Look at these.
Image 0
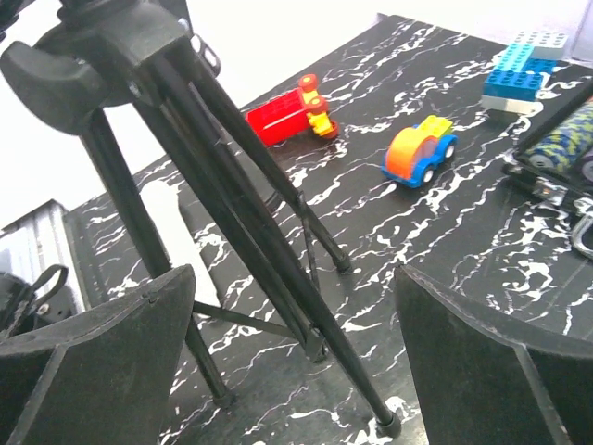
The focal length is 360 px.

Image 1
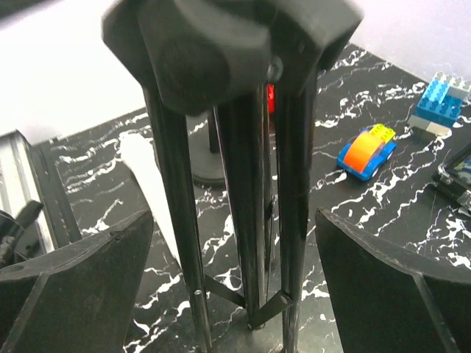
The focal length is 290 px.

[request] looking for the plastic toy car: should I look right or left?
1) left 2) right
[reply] 2
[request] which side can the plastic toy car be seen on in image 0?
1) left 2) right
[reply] 2
